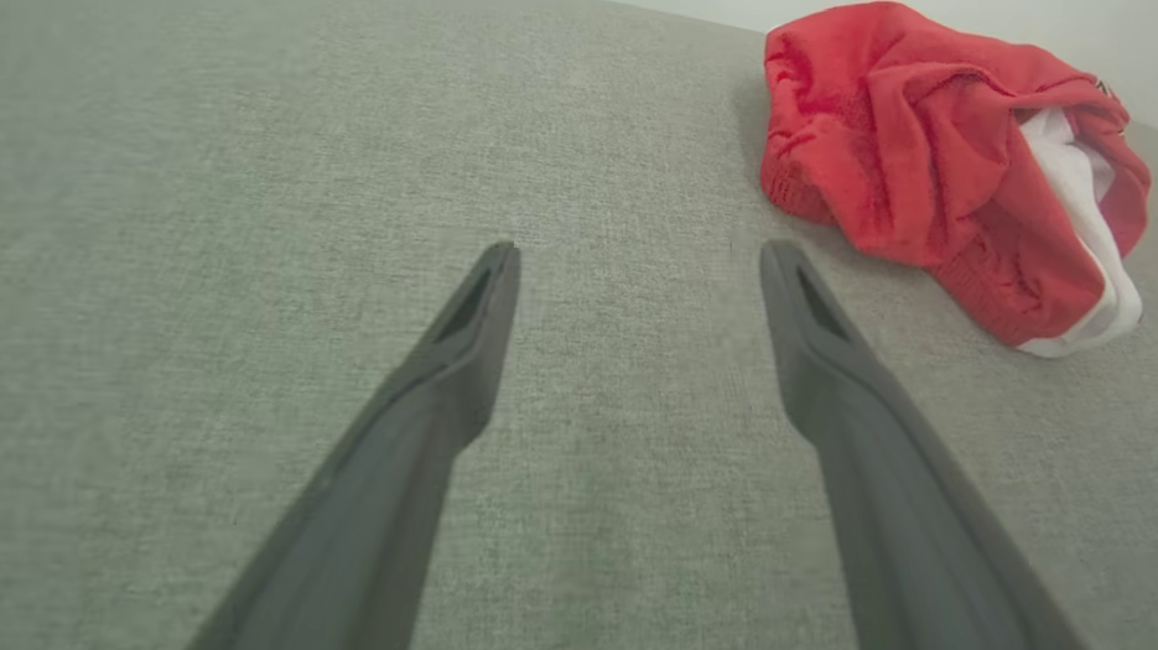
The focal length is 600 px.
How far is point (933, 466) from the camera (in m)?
0.06
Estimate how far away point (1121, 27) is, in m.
0.70
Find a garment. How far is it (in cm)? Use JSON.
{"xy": [944, 139], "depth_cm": 22.9}
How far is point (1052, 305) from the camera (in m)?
0.22
